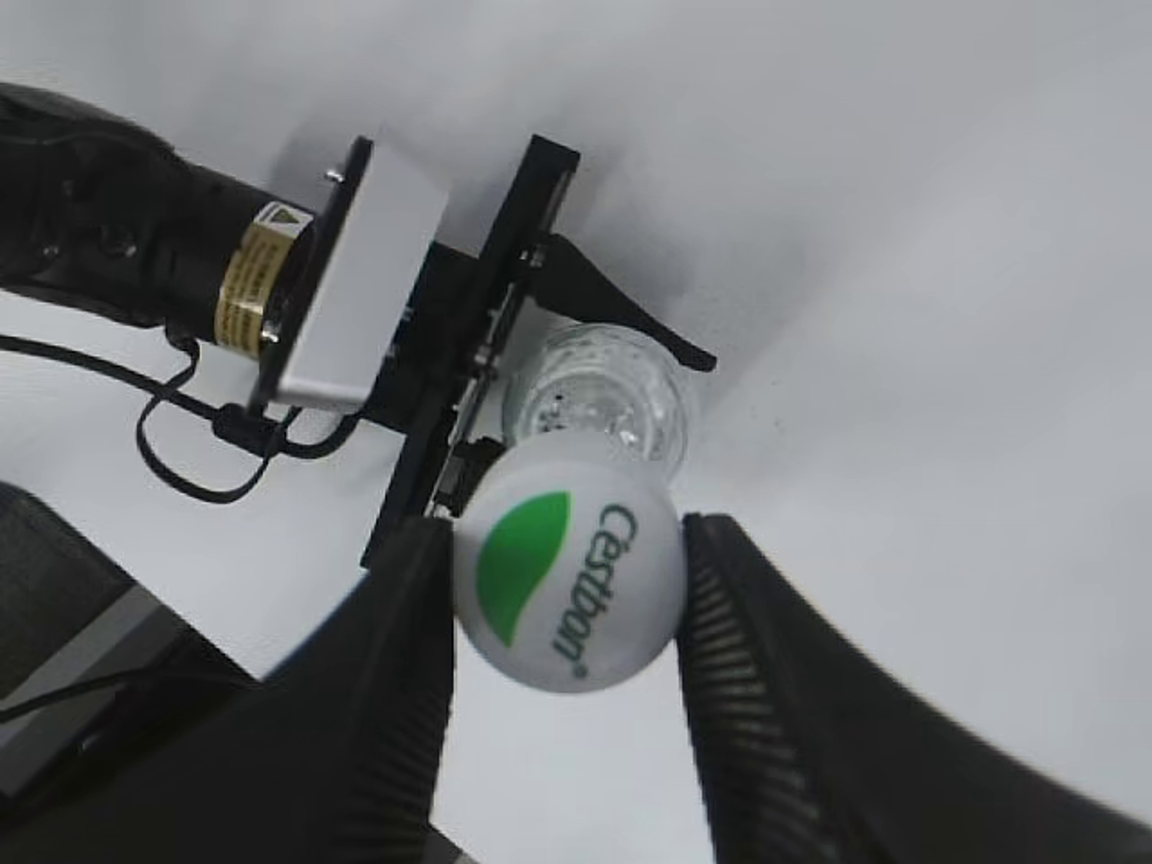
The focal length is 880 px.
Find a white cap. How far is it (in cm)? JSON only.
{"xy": [569, 584], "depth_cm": 10.9}
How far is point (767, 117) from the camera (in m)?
0.353
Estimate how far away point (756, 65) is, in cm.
35.3
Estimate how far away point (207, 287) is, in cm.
28.3
